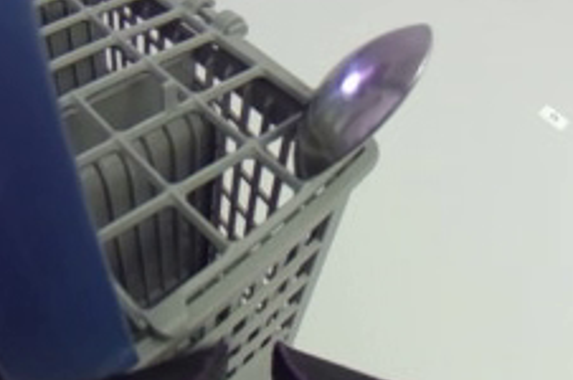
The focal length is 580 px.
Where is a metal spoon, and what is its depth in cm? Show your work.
Pixel: (373, 82)
Opposite edges: (333, 72), (386, 119)
Apparent size = √((386 − 333)² + (119 − 72)²) = 71 px
Physical size ≈ 1.7 cm
Depth = focal length × physical size ÷ apparent size = 580 × 1.7 ÷ 71 = 13.9 cm
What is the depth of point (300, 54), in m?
0.33
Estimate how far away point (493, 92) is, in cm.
32.8
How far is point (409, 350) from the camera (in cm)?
21.9
